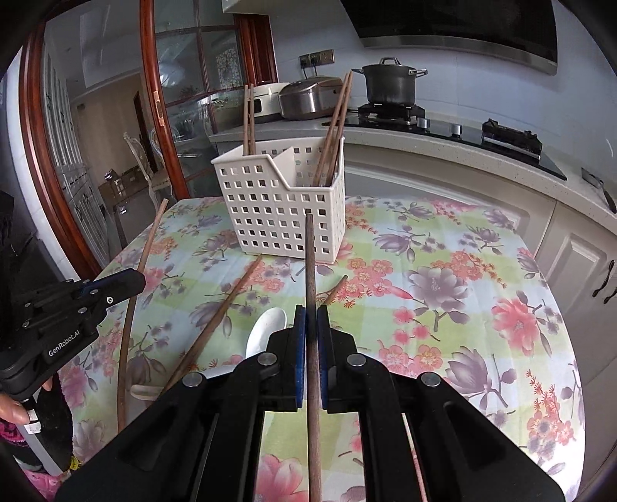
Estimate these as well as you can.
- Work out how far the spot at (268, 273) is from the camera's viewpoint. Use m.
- The depth is 0.308m.
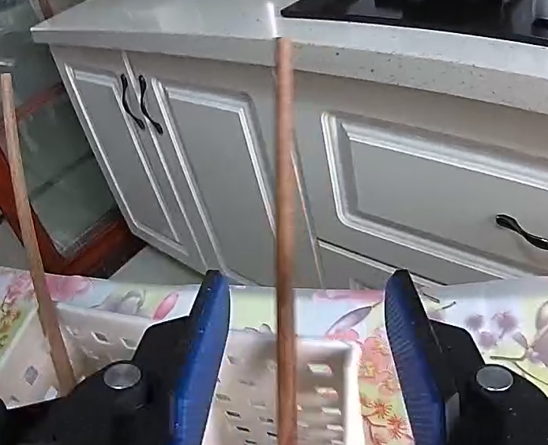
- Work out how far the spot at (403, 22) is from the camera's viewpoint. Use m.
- The depth is 0.518m.
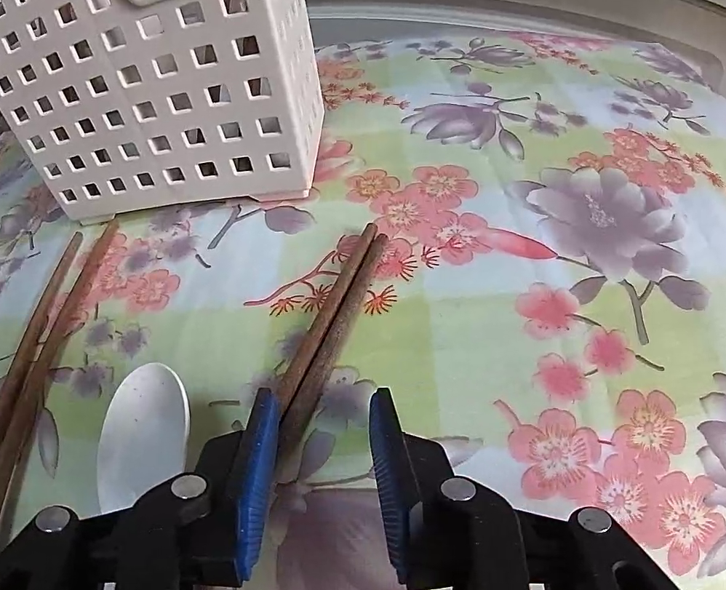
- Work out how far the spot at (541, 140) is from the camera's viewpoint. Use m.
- The depth is 0.217m.
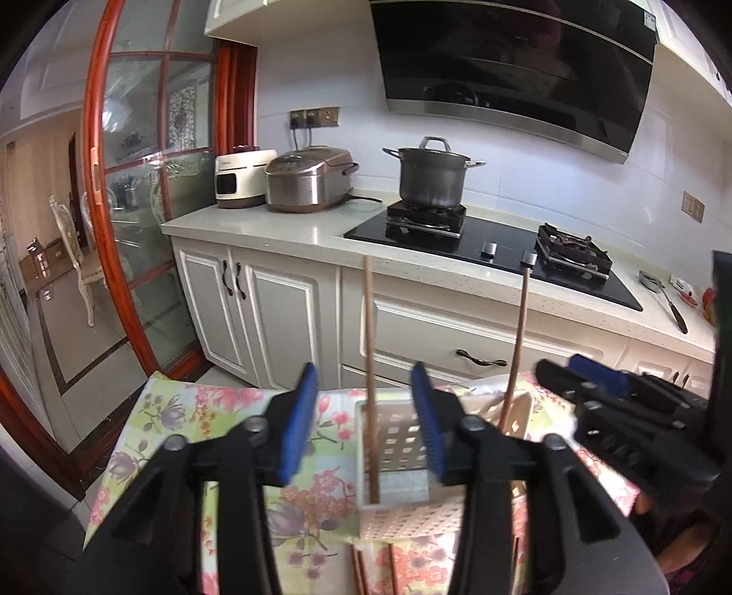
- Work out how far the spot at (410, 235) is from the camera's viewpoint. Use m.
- The depth is 0.699m.
